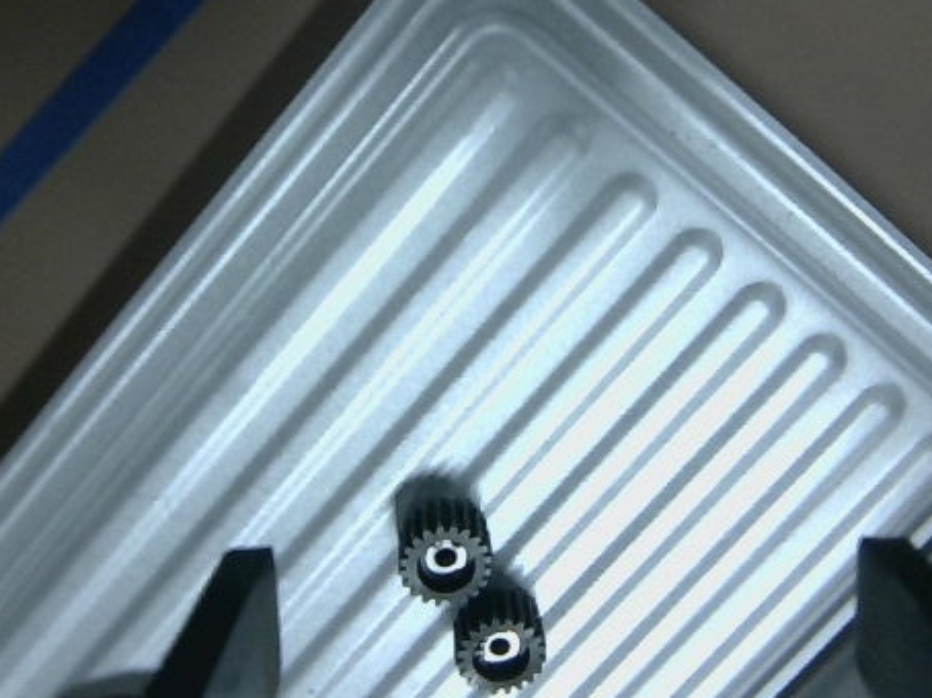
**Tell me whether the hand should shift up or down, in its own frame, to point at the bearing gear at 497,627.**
down

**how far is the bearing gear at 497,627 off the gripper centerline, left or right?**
1.0 centimeters to the left

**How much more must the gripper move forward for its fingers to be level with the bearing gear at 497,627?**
5.8 centimeters

